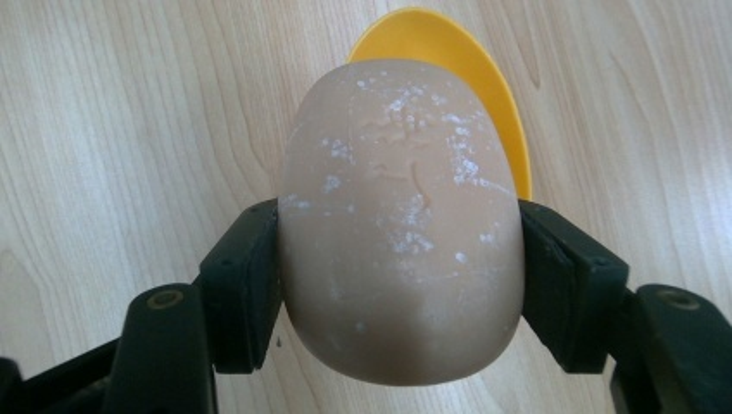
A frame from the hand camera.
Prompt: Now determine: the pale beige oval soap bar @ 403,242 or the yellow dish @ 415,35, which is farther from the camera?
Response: I'd go with the yellow dish.

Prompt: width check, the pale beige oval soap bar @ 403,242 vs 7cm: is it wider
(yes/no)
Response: no

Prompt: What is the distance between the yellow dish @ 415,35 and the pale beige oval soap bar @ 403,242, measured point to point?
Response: Close to 112mm.

